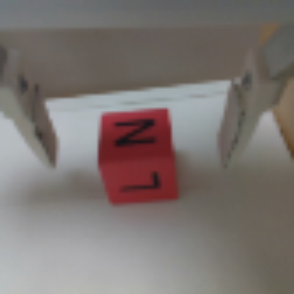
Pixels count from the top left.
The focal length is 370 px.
Operator: How far back from the lens is the pink block (centimeters)?
Robot: Close to 15 cm.
Operator: teleop here, will the pink block fit between the pads at 5 cm open? Write 1 for yes and 0 for no.
Robot: 1
